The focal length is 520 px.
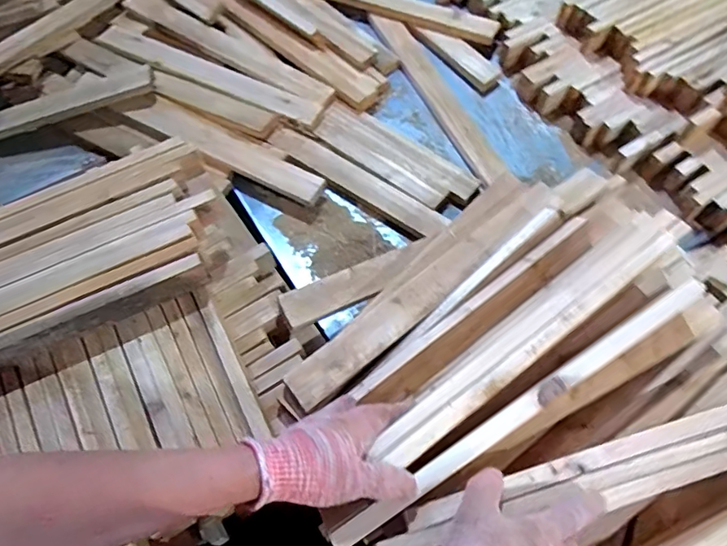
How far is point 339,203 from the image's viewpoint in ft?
2.868

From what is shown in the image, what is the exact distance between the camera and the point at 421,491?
47.2cm

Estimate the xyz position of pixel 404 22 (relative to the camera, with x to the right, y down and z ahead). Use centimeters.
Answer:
(8.3, -51.2, 106.8)

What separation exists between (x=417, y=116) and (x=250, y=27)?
37.6cm

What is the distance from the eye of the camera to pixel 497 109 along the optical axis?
0.967m

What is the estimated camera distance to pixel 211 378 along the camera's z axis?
0.598 meters

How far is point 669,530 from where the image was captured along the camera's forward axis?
0.544 meters

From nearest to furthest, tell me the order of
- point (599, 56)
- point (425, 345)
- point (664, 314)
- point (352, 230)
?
point (664, 314)
point (425, 345)
point (352, 230)
point (599, 56)

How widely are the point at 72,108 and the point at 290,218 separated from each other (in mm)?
453

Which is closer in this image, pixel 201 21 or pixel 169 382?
pixel 169 382

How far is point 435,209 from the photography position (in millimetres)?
844

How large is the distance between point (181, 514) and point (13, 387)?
339 mm

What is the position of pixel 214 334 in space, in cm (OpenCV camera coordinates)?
(-18.1, 7.5, 62.5)

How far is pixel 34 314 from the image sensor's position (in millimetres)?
587

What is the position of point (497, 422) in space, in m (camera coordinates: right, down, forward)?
(0.130, 0.145, 0.502)

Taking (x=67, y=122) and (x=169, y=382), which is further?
(x=67, y=122)

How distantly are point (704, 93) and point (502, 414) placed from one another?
698mm

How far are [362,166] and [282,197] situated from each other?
5.78 inches

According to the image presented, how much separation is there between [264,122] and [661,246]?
654 mm

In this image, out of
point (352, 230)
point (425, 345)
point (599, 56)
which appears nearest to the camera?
point (425, 345)

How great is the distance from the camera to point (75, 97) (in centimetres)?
92.9

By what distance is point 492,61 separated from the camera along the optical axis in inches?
40.91

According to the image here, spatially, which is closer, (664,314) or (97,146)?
(664,314)
